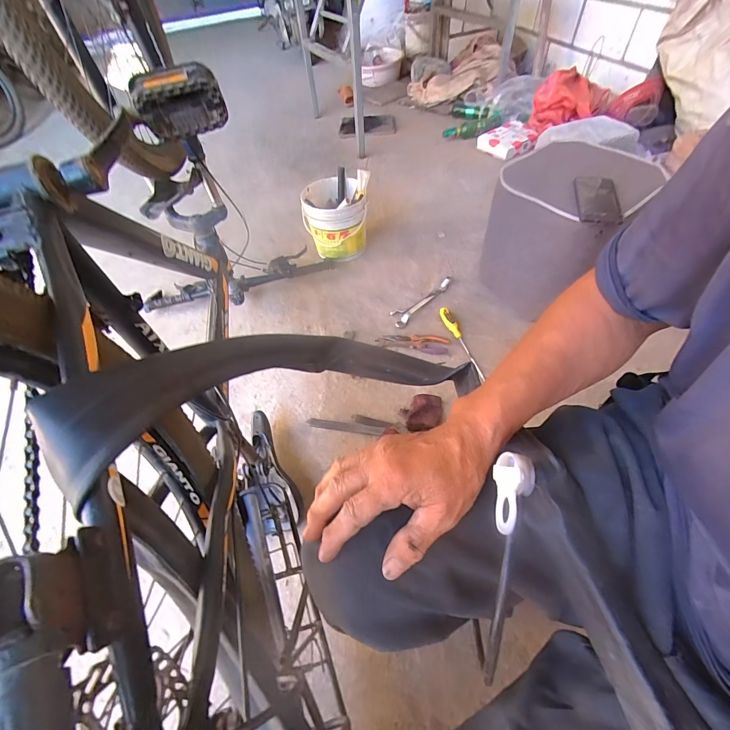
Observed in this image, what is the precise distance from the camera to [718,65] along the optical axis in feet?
3.215

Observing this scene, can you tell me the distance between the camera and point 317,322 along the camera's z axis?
1.042 m

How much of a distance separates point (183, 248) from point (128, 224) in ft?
0.594

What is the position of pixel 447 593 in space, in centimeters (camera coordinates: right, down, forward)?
(6.4, 17.7, 26.4)

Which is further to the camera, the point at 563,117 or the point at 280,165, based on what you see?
the point at 280,165

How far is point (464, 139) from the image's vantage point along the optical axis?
156.8 centimetres

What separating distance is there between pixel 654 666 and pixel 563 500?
0.130 m

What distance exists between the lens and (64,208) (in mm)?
286

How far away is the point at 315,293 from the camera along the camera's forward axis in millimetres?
1092

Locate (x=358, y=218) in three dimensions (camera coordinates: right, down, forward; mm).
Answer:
(-20, -450, 1050)

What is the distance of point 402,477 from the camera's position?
25.5cm

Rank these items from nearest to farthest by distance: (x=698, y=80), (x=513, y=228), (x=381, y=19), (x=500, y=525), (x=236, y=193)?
(x=500, y=525) < (x=513, y=228) < (x=698, y=80) < (x=236, y=193) < (x=381, y=19)

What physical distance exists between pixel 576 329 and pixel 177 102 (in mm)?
471

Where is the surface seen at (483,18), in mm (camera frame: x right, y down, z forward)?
(557, -1631, 1610)

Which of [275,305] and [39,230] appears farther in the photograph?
[275,305]

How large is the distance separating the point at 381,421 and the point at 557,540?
0.560 meters

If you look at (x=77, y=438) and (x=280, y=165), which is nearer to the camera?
(x=77, y=438)

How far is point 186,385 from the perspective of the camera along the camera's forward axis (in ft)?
0.838

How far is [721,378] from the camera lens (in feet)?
0.689

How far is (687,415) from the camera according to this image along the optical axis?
0.797ft

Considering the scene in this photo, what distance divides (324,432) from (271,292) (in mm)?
521

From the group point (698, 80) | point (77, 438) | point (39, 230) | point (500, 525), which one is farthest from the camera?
point (698, 80)

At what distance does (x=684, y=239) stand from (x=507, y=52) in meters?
1.946
